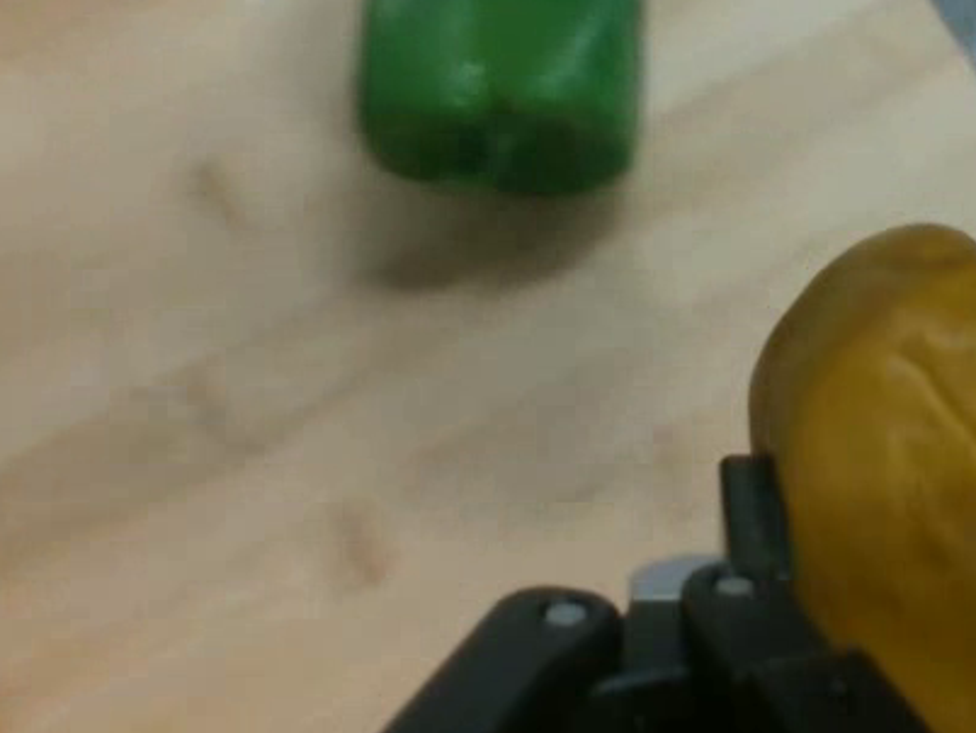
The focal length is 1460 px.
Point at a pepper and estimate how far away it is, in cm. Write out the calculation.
Location: (501, 61)
Opposite edges: (366, 5), (638, 13)
Apparent size = √((638 − 366)² + (13 − 5)²) = 272 px
True size ≈ 6.2 cm
Distance from the camera = focal length × true size ÷ apparent size = 1460 × 6.2 ÷ 272 = 33.3 cm
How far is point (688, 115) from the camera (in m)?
0.395
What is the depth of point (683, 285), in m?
0.383
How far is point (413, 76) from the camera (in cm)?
32.7
